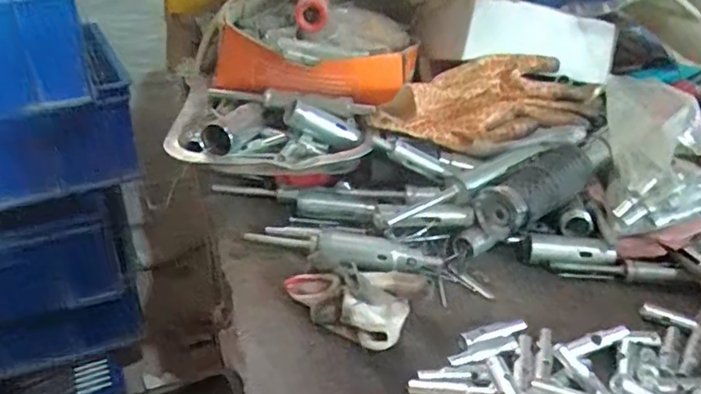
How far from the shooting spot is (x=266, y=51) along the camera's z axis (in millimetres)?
519

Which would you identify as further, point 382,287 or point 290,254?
point 290,254

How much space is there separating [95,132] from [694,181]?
63.0 cm

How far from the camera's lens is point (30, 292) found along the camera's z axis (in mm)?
736

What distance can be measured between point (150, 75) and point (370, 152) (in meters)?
0.67

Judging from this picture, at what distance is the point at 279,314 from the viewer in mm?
406

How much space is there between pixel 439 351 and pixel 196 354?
31.89 inches

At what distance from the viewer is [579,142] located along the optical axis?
52.2 centimetres

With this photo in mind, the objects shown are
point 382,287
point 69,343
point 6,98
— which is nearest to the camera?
point 382,287

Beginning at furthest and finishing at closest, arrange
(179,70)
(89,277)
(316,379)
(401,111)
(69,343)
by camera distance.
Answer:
(69,343), (89,277), (179,70), (401,111), (316,379)

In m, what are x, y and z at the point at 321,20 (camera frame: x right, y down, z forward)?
(-0.029, -0.177, 0.590)

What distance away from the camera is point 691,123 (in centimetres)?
51.0

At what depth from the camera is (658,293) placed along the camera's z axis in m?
0.47

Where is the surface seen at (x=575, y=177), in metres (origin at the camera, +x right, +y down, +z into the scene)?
(0.191, -0.016, 0.501)

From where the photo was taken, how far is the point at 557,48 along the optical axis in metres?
0.61

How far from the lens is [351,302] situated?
386 mm

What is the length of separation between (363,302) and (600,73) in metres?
0.39

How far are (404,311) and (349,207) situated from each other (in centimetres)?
12.3

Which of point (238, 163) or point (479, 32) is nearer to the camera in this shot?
point (238, 163)

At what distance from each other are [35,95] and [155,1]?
44.6cm

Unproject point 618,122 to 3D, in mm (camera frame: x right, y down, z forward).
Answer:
(245, -69, 541)

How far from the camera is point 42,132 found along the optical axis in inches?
26.24

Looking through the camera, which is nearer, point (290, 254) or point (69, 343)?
point (290, 254)
